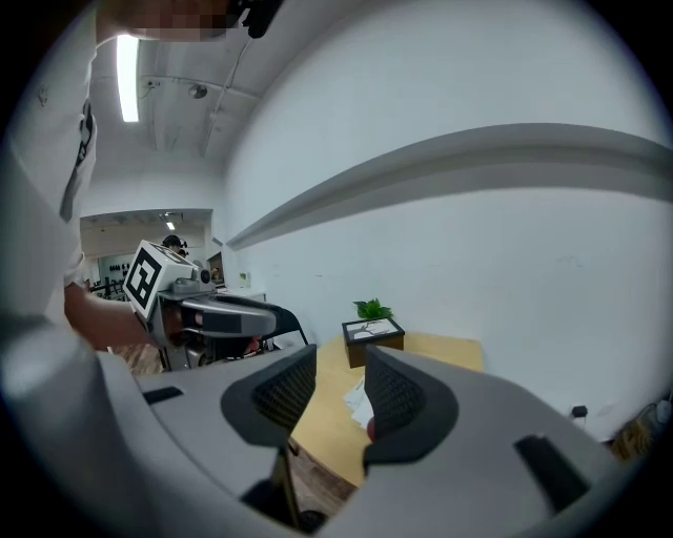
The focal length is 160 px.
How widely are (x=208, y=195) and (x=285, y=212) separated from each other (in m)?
2.326

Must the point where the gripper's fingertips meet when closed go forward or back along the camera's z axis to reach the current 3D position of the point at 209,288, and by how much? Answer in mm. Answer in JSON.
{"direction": "forward", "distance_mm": 75}

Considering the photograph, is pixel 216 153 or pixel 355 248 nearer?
pixel 355 248

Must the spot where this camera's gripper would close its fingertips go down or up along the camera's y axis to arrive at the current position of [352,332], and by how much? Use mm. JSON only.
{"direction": "down", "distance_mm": 184}

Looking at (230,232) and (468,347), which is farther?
(230,232)

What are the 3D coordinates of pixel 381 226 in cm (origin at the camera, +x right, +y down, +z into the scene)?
(19.9, -19.9, 73.4)

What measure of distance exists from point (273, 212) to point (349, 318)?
95.7cm

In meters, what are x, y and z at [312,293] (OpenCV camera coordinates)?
(-0.196, 0.190, 1.140)

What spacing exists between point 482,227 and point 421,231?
0.788 feet

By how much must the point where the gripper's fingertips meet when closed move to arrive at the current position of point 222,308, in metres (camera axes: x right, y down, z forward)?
(-0.112, -0.012, 0.031)

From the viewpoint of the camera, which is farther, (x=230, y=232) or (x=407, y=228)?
(x=230, y=232)

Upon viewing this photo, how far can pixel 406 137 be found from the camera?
444 millimetres

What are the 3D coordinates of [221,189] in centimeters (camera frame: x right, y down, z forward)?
(-218.7, -145.0, 236.0)

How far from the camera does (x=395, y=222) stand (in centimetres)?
68.3

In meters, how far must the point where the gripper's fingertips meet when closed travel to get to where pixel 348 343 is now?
0.428

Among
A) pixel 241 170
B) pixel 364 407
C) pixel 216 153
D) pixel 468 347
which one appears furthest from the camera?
pixel 216 153

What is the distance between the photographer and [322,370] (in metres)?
0.504

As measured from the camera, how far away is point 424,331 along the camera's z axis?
645 mm

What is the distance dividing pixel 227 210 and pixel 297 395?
290.8 cm

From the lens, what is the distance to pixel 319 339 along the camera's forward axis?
1169 mm

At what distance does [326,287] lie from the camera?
3.391 ft

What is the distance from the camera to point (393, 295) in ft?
2.402

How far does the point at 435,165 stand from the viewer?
1.728 feet

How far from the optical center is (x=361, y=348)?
0.496 metres

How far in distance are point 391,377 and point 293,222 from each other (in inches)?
49.46

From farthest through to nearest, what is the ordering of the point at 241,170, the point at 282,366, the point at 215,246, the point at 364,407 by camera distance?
the point at 215,246, the point at 241,170, the point at 364,407, the point at 282,366

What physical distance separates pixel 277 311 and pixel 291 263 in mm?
1140
